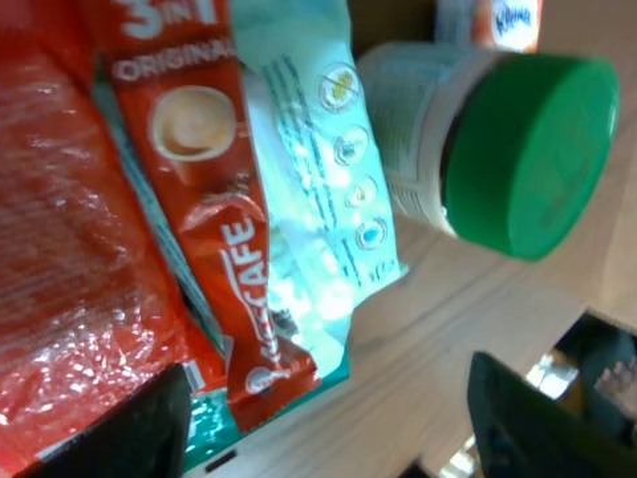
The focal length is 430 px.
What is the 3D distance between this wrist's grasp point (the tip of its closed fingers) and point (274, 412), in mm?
59

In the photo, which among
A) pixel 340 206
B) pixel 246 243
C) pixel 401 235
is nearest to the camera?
pixel 246 243

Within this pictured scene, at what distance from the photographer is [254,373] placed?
0.14 meters

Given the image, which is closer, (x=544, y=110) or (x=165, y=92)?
(x=165, y=92)

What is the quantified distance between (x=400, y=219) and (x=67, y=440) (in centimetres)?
17.3

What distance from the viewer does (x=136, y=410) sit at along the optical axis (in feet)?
0.24

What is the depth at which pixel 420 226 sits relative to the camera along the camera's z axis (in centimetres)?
24.4

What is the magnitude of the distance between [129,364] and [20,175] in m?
0.06

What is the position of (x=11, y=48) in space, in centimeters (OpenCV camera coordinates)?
(-5.2, -3.2, 7.3)

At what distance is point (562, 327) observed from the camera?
0.50m

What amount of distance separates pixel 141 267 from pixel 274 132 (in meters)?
0.05

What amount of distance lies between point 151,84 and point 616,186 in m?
0.50

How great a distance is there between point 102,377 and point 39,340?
0.064ft

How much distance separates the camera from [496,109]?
119 mm

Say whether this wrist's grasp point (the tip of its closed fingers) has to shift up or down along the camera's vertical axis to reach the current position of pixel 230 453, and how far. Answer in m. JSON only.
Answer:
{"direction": "down", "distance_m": 0.071}

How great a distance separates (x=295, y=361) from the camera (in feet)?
0.48

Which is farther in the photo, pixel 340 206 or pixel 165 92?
pixel 340 206

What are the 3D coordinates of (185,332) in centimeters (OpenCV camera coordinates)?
(-3.8, 2.7, 12.2)

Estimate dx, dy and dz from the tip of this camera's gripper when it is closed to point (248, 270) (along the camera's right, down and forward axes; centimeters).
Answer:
(-1.8, -2.6, 1.9)

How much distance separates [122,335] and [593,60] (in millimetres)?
149

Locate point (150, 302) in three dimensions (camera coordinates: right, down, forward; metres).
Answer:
(-0.043, 0.016, 0.110)

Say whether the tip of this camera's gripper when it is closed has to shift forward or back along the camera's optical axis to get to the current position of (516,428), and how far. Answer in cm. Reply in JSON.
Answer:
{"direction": "back", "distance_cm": 2.2}

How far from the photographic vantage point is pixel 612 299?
52.2cm

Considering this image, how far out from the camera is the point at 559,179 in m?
0.13

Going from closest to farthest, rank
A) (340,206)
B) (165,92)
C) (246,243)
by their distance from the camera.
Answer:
(165,92)
(246,243)
(340,206)

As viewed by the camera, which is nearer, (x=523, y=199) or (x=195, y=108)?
(x=195, y=108)

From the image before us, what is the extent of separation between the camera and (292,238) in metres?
0.13
